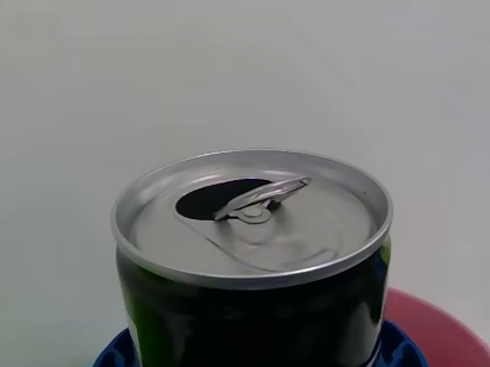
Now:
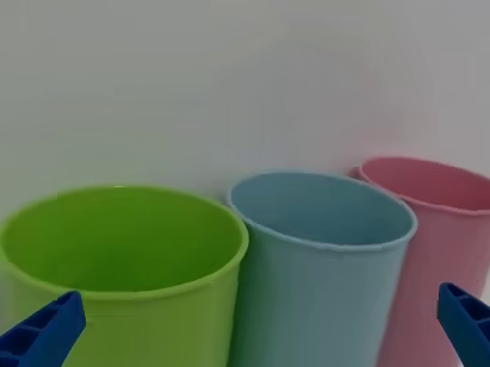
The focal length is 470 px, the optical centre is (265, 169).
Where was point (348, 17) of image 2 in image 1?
[256, 105]
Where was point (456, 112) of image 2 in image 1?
[413, 209]
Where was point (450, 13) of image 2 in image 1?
[406, 87]
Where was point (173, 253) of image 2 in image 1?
out of view
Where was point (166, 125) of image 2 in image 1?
out of view
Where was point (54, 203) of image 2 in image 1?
out of view
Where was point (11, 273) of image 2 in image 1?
out of view
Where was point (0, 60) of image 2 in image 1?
out of view
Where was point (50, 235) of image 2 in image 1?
out of view
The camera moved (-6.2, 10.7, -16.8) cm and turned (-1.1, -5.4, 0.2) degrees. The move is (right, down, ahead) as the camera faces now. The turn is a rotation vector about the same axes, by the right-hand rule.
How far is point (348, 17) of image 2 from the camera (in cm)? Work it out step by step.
Same point in image 1: (256, 105)
Lens distortion: small
Corrected for the turn = (256, 105) rotated by (1.1, 5.4, -0.2) degrees = (300, 96)
Parallax in y = 96 - 17 = 79 px
Pixels from centre = 96 - 169 = -73 px
Depth = (focal length * move down - pixels from centre * move ahead) / parallax = (470 * 10.7 - (-73) * (-16.8)) / 79 = (5029 - 1226.4) / 79 = 3802.6 / 79 = 48.1 cm
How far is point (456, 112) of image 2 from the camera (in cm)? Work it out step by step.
Same point in image 1: (413, 209)
Lens distortion: small
Corrected for the turn = (413, 209) rotated by (1.1, 5.4, -0.2) degrees = (463, 201)
Parallax in y = 201 - 112 = 89 px
Pixels from centre = 201 - 169 = 32 px
Depth = (focal length * move down - pixels from centre * move ahead) / parallax = (470 * 10.7 - 32 * (-16.8)) / 89 = (5029 - (-537.6)) / 89 = 5566.6 / 89 = 62.5 cm
